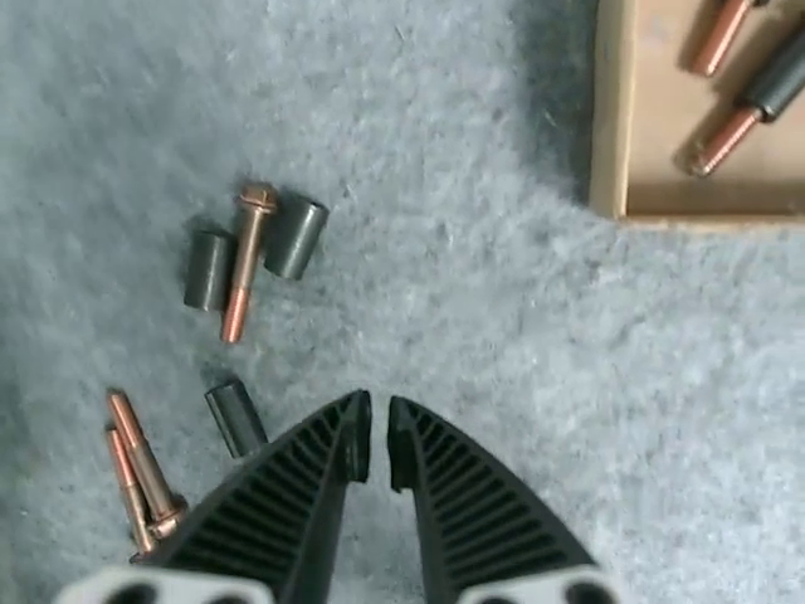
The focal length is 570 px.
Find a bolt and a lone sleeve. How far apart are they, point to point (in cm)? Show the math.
Bolt: pixel (245, 258), depth ~ 25.1 cm
Lone sleeve: pixel (235, 418), depth ~ 26.5 cm
Offset in the image plane ~ 7.4 cm
Depth offset = 26.5 - 25.1 = 1.4 cm
Straight-line distance = sqrt(offset in the image plane**2 + depth offset**2) = sqrt(7.4**2 + 1.4**2) = 7.5 cm
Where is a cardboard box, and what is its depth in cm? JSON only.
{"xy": [610, 113], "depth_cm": 19.7}
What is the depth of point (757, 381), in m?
0.24
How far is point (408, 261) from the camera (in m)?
0.25
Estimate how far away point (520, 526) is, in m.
0.09
